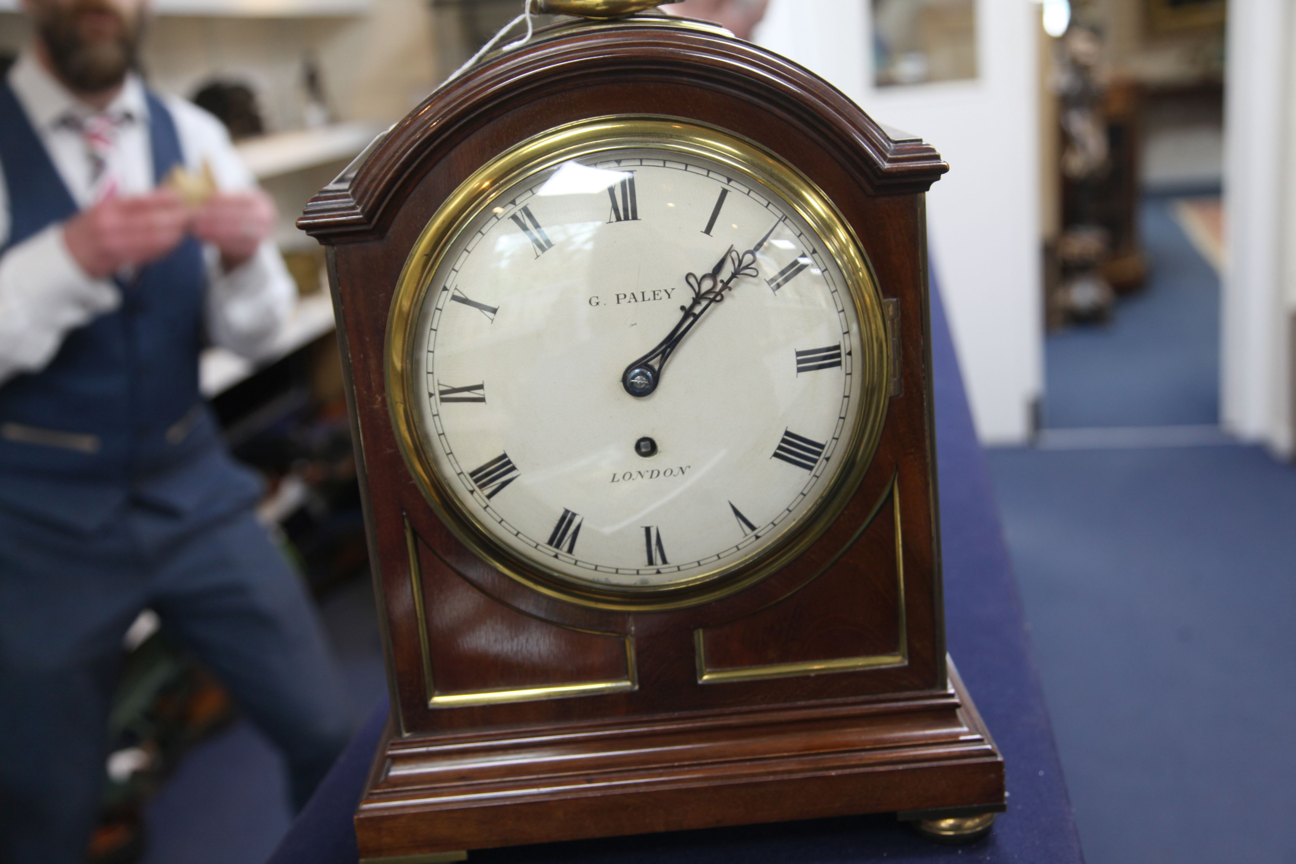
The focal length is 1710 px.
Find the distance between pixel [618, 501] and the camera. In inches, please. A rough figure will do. 29 inches.
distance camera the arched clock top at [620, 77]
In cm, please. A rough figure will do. 71 centimeters.
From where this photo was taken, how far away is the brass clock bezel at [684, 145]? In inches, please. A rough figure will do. 28 inches.
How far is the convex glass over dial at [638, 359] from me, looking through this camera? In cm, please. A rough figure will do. 72 centimeters.
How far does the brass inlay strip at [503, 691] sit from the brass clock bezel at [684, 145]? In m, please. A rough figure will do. 0.25 meters.
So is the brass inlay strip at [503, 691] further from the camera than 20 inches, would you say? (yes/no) Yes.
